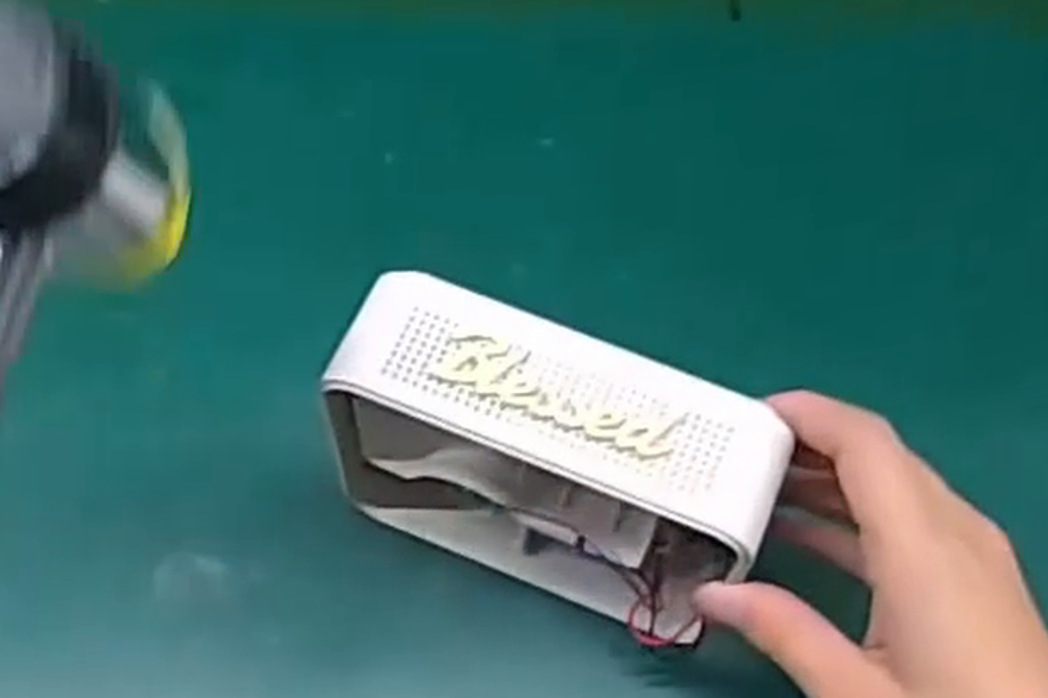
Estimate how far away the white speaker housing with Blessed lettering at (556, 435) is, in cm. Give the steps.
Opposite edges: (323, 375), (762, 546)
Physical span ≈ 14.0 cm
Span in pixels = √((762 − 323)² + (546 − 375)²) = 471 px
Focal length ≈ 1260 px
Depth = focal length × physical span ÷ span in pixels = 1260 × 14.0 ÷ 471 = 37.5 cm
